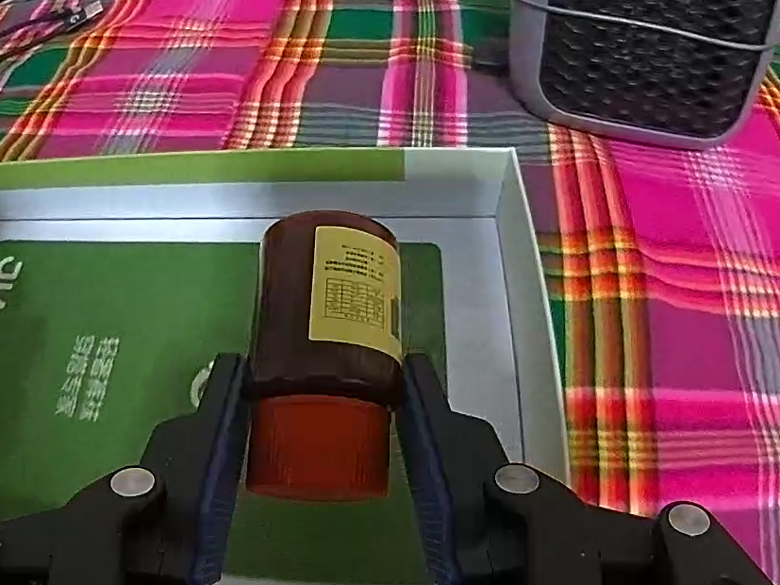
<question>In this image, is the brown bottle narrower than 0.05 metres? Reply YES or NO.</question>
<answer>YES.</answer>
<question>Of the box at 35,270 and the brown bottle, which sits deeper in the scene?</question>
<answer>box</answer>
<question>what is distance of the yellow label to the camera
(Unit: m) A rough figure will do.</question>
<answer>0.11</answer>
